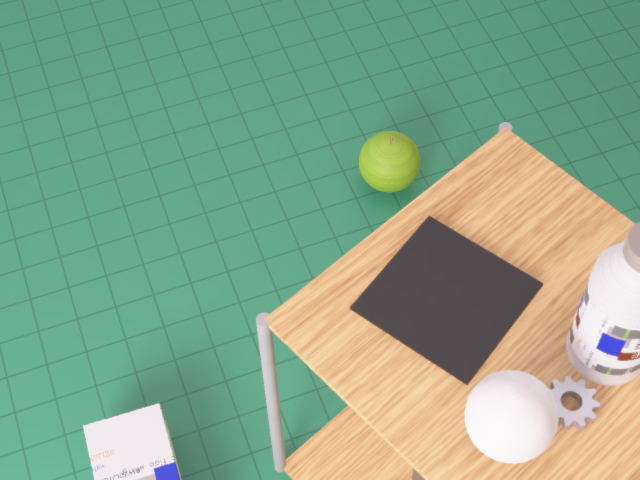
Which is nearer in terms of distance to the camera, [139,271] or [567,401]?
[567,401]

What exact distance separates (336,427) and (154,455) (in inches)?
6.74

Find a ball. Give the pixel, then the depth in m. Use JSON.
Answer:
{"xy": [511, 416], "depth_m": 0.625}

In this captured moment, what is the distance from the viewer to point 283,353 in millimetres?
1011

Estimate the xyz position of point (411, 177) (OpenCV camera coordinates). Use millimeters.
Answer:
(94, -64, 1086)

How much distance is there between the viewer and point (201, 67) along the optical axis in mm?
1219

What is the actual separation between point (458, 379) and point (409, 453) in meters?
0.062

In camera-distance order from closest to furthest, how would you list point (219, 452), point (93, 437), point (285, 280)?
point (93, 437) → point (219, 452) → point (285, 280)

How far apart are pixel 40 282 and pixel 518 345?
541mm

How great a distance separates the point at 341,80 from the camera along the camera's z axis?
1.205 metres

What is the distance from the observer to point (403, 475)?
36.86 inches

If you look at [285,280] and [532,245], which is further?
[285,280]

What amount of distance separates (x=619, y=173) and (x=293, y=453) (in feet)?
1.530

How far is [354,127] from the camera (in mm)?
1166

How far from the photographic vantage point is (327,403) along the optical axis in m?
0.982

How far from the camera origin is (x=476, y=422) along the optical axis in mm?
638

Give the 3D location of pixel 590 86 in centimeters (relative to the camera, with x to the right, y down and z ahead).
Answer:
(30.6, -17.3, 119.5)

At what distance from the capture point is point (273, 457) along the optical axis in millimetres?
925

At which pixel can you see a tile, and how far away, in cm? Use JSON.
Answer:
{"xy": [447, 299], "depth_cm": 72.9}
